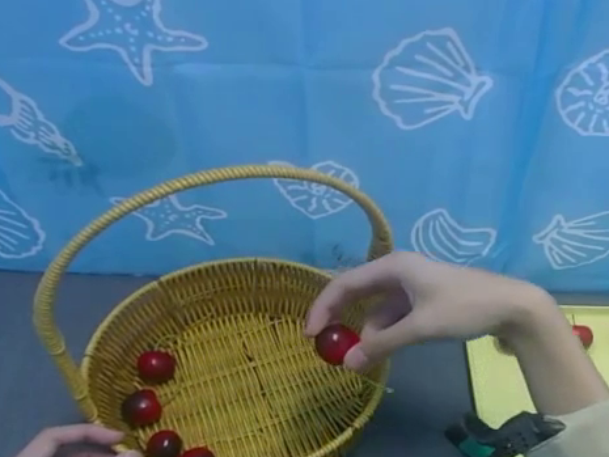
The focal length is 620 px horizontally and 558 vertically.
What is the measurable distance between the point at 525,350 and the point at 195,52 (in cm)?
35.8

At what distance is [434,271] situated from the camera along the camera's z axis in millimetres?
414

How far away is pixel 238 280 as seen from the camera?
2.137 feet

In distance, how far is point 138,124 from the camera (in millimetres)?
585

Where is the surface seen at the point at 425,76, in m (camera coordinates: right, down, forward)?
(0.100, -0.139, 0.522)

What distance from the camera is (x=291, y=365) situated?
2.036ft

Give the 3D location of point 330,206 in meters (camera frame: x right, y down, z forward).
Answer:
(0.026, -0.024, 0.635)

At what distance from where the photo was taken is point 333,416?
0.566 metres

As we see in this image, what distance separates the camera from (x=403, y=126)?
559mm

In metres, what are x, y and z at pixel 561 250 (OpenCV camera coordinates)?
(0.271, 0.023, 0.627)

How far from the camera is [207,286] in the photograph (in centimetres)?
65.5

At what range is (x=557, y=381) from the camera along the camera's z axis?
37.9 centimetres

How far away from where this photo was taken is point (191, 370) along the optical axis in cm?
62.1
